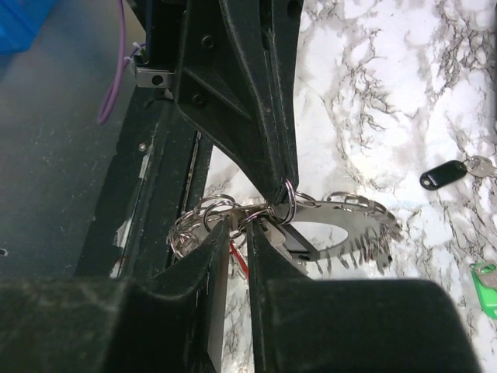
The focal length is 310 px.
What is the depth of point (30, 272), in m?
0.40
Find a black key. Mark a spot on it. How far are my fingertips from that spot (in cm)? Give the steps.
Where the fingertips would meet: at (238, 228), depth ≈ 14.9 cm
Black key: at (451, 171), depth ≈ 32.2 cm
Forward = object depth − fingertip depth = 32.2 − 14.9 = 17.3 cm
Right of the fingertips ≈ 22.0 cm
Down from the fingertips ≈ -3.8 cm
Distance = √(forward² + right² + down²) = √(17.3² + 22.0² + (-3.8)²) = 28.2 cm
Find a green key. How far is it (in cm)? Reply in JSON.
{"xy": [482, 291], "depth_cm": 27.3}
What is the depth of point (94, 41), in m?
0.58
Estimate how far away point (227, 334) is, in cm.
31.1
